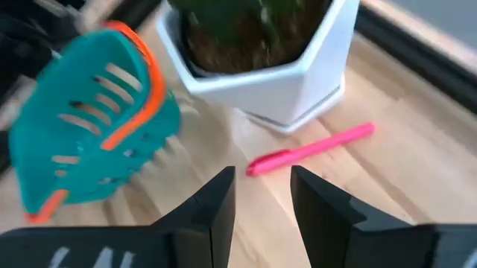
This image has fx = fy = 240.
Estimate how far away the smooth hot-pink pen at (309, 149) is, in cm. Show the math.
True span: about 13.5 cm
Edges: (246, 169), (373, 130)
Span in pixels = sqrt((373 - 246)^2 + (169 - 130)^2) = 133 px
Depth = focal length * true span / span in pixels = 240 * 13.5 / 133 = 24.4 cm
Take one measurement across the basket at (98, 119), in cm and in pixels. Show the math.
True span: about 17.3 cm
Edges: (37, 80), (130, 176)
Span in pixels = sqrt((130 - 37)^2 + (176 - 80)^2) = 134 px
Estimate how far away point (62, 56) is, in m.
0.314
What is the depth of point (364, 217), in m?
0.062
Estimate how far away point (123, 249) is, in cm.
3.5
